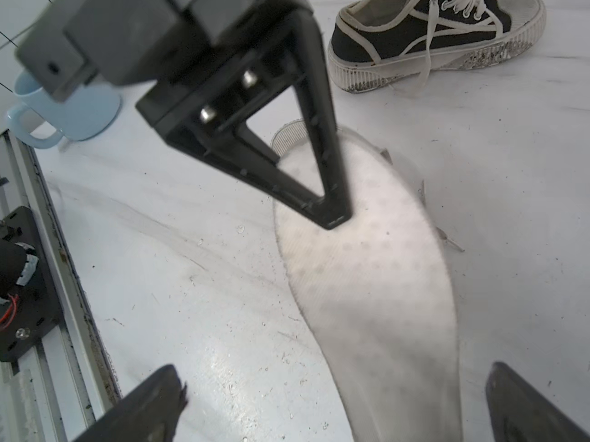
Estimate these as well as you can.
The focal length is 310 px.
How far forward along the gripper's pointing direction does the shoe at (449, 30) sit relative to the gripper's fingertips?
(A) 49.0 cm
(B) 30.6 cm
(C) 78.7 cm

(B) 30.6 cm

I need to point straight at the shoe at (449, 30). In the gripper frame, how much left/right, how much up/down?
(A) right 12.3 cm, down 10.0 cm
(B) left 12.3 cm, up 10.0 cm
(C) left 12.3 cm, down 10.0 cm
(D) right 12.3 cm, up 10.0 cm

(D) right 12.3 cm, up 10.0 cm

